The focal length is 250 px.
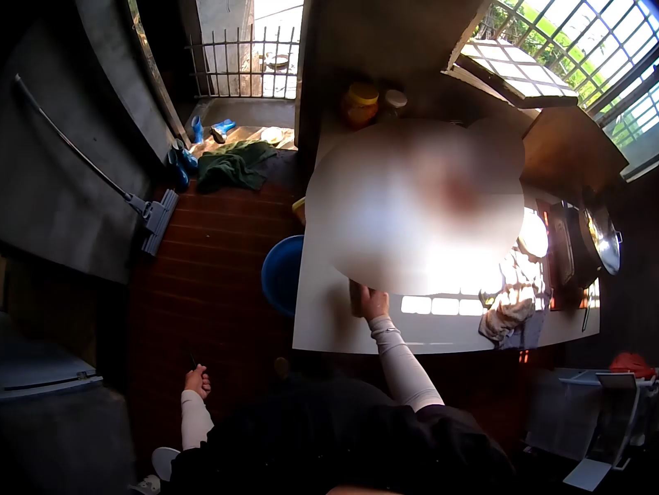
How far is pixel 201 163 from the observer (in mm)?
1399

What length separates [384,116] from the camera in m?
0.742

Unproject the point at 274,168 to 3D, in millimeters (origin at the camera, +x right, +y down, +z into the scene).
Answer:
(-341, -480, 1477)

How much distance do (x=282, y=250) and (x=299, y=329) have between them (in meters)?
0.394

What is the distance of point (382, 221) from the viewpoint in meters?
0.676

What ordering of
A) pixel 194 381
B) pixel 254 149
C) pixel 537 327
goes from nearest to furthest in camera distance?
pixel 194 381, pixel 537 327, pixel 254 149

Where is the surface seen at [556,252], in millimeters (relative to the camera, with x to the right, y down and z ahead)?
(958, 16, 750)

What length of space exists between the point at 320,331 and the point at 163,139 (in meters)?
1.465

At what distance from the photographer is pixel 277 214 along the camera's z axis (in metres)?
1.330

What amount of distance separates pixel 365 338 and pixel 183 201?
132.7 centimetres

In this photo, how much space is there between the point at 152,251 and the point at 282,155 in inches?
39.15

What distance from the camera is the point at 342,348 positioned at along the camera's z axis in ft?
1.872

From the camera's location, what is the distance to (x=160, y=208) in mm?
1205

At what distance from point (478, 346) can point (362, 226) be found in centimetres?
52.5

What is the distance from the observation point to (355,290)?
580 mm

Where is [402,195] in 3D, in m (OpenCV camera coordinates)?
(0.205, -0.147, 0.686)

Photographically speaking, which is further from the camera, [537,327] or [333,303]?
[537,327]

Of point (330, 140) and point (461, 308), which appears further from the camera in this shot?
point (330, 140)

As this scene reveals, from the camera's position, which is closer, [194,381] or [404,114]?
[194,381]

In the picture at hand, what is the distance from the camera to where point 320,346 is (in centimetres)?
57.9

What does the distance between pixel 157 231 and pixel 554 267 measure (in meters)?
1.984

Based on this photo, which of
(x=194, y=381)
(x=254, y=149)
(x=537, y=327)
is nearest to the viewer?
(x=194, y=381)

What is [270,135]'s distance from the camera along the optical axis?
1.655m
